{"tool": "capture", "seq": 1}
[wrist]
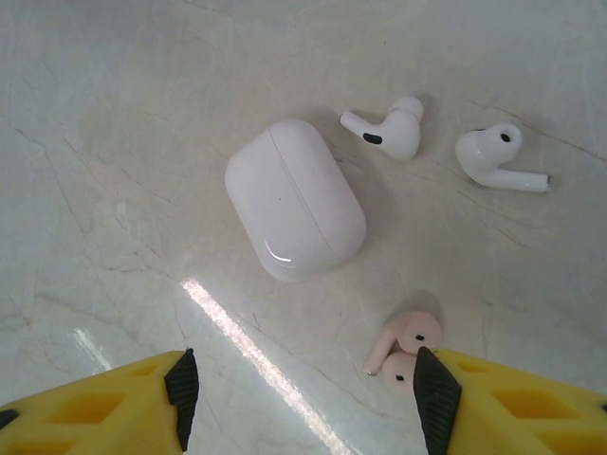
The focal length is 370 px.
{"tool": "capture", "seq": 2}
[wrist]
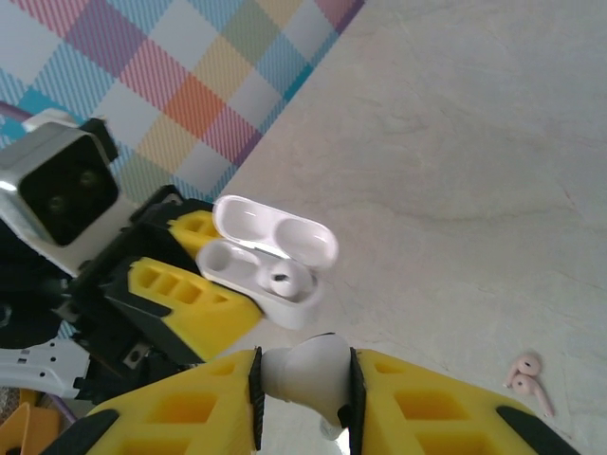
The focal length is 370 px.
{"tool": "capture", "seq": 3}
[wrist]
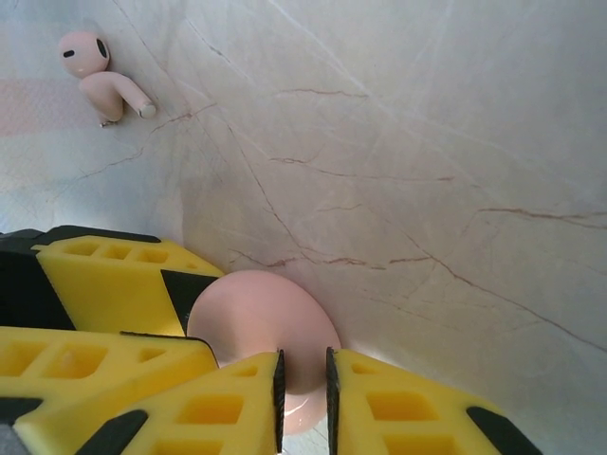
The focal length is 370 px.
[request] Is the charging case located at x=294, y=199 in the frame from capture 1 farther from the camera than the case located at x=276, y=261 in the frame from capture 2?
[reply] no
